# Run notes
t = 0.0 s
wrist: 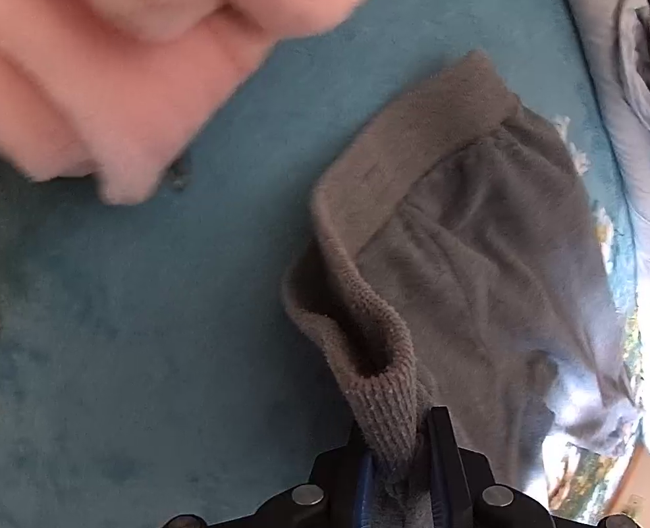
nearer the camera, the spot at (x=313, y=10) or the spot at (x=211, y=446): spot at (x=313, y=10)
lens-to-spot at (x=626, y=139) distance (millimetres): 312
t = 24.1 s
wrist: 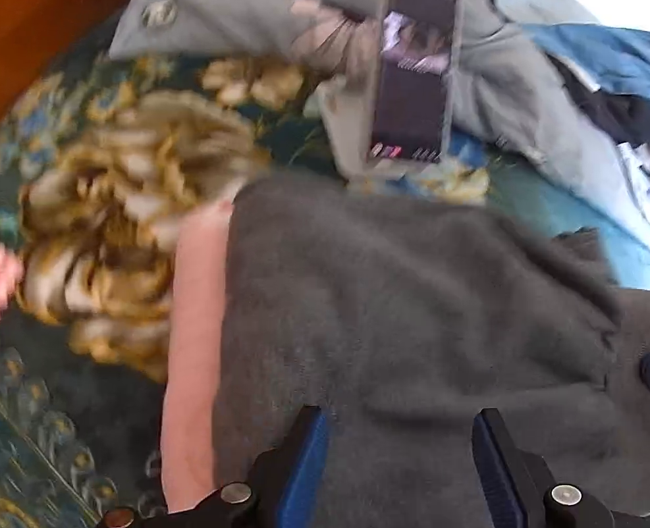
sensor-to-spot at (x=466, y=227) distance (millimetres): 167
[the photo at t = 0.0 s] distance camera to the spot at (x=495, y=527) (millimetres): 61
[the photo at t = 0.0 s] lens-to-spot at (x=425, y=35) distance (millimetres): 183
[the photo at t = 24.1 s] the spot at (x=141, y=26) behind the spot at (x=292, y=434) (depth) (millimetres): 199
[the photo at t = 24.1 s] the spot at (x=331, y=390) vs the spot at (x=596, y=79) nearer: spot at (x=331, y=390)
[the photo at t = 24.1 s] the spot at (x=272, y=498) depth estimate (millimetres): 74
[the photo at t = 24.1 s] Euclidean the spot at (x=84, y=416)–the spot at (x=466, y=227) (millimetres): 219
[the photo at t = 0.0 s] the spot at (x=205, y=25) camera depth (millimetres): 90
